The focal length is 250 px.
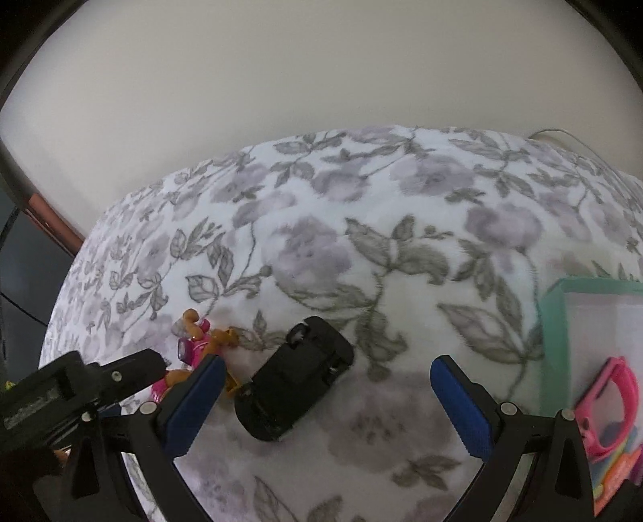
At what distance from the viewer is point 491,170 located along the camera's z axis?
174 mm

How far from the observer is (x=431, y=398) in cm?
11.3

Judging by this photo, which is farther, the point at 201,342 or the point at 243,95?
the point at 243,95

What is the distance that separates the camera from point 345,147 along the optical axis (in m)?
0.24

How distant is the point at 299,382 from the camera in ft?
0.36

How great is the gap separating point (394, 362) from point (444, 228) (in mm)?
100

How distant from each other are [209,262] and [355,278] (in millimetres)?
135

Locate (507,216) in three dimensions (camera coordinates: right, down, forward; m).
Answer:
(0.140, -0.052, 0.148)

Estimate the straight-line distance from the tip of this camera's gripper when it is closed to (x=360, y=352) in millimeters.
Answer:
20

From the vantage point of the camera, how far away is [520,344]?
0.357 ft

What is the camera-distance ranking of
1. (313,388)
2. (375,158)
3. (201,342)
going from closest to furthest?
1. (313,388)
2. (201,342)
3. (375,158)

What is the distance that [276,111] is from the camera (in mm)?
286

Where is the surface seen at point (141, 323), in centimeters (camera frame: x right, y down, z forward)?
(-18.9, 4.1, 19.9)

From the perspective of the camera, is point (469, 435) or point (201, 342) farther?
point (201, 342)

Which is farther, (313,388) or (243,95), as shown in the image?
(243,95)

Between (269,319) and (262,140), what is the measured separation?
11.98 inches

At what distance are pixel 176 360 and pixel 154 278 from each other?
0.364 ft

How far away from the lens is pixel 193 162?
15.00 inches

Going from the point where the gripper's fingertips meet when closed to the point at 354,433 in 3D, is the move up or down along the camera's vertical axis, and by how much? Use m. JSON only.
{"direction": "down", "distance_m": 0.044}

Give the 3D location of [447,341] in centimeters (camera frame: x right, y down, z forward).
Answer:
(6.8, 3.3, 12.5)

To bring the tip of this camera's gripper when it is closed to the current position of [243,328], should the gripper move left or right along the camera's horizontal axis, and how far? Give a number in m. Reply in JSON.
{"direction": "left", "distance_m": 0.058}

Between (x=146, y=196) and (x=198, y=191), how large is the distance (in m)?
0.20

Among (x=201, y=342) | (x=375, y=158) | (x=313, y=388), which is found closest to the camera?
(x=313, y=388)

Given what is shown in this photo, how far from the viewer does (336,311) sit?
15.2 cm

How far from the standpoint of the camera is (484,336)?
11.8 centimetres

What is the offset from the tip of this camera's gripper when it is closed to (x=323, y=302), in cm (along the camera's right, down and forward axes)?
(-0.3, -2.4, 2.8)

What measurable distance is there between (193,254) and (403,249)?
0.640ft
